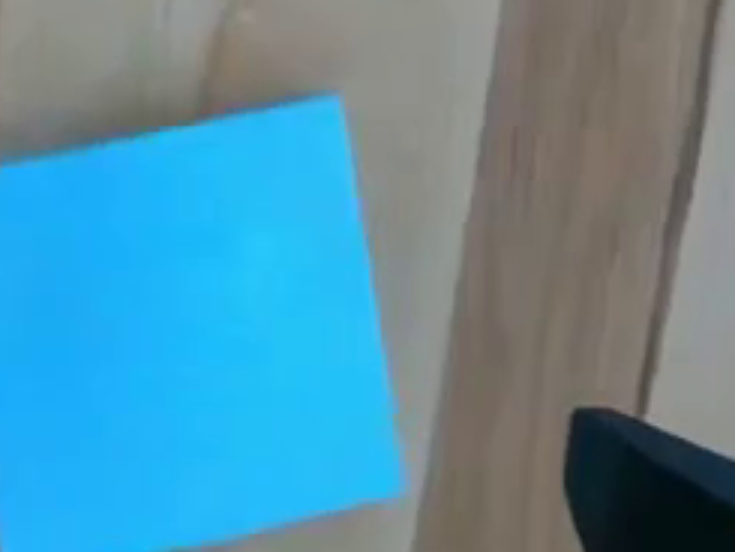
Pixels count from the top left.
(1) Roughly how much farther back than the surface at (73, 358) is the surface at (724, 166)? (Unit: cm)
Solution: It's 3.5 cm farther away.
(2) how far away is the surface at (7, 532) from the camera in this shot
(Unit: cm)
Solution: Maybe 16.6 cm.
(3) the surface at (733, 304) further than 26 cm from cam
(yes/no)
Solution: no
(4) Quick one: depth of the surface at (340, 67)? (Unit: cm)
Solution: That's 17.3 cm.
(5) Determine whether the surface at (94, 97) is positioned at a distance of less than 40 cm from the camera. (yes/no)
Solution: yes
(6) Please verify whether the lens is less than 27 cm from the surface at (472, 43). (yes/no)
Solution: yes
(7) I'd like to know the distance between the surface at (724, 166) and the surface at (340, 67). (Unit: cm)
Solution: It's about 7.7 cm.
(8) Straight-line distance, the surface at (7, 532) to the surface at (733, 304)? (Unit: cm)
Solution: It comes to 14.6 cm.
